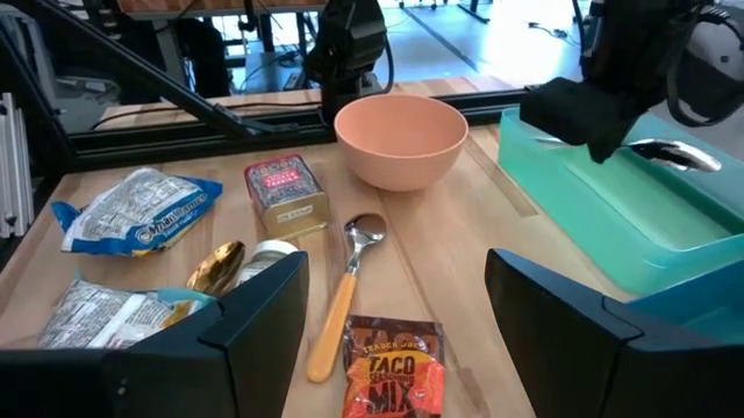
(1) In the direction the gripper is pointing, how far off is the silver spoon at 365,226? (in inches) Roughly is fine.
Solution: about 10 in
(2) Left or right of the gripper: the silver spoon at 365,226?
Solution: left
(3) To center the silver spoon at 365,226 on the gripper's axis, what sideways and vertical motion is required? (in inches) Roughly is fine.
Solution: 1 in left, 4 in down
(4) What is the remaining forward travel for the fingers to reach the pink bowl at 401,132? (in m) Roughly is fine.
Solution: about 0.39 m
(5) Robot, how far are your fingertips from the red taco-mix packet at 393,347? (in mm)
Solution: about 203 mm
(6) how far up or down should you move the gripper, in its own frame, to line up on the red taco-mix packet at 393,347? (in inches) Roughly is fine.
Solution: 6 in down
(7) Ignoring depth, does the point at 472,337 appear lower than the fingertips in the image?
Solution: yes
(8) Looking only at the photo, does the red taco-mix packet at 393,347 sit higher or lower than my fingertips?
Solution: lower
